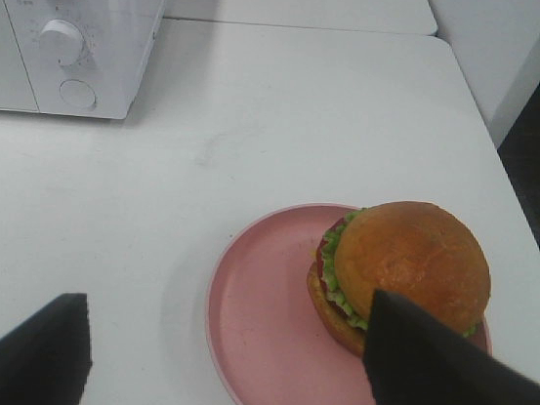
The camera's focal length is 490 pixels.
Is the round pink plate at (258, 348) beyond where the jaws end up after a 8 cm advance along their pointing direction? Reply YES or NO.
YES

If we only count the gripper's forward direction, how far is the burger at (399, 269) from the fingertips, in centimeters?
Roughly 16.5 cm

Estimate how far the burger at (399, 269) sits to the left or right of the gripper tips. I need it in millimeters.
110 mm right

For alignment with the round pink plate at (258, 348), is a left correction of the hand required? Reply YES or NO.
NO

